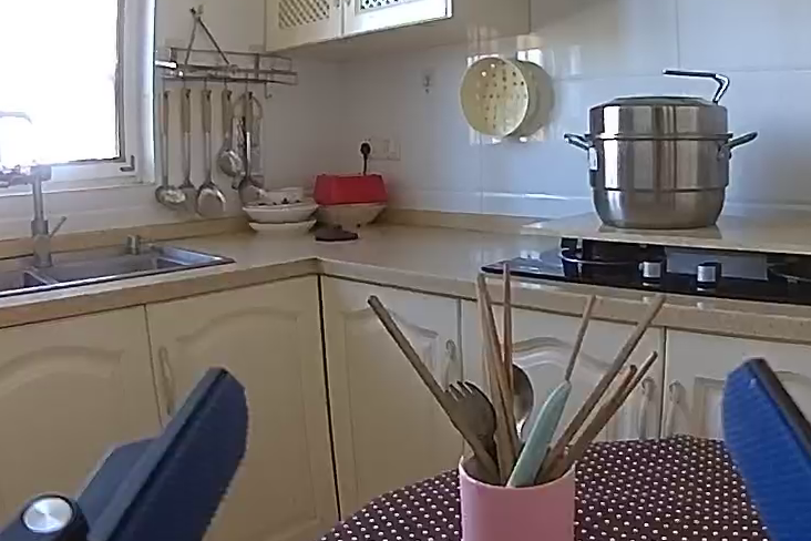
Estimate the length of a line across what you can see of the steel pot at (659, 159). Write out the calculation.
Actual size ~ 29.1 cm
Opposite edges: (591, 195), (729, 130)
Size in the image = sqrt((729 - 591)**2 + (195 - 130)**2) = 153 px
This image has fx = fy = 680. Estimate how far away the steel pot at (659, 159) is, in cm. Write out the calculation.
Depth = focal length * actual size / size in the image = 680 * 29.1 / 153 = 129.3 cm
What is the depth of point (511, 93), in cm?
176.7
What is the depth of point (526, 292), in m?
1.149
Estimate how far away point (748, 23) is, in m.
1.413
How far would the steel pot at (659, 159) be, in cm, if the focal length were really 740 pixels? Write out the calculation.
Depth = focal length * actual size / size in the image = 740 * 29.1 / 153 = 140.7 cm
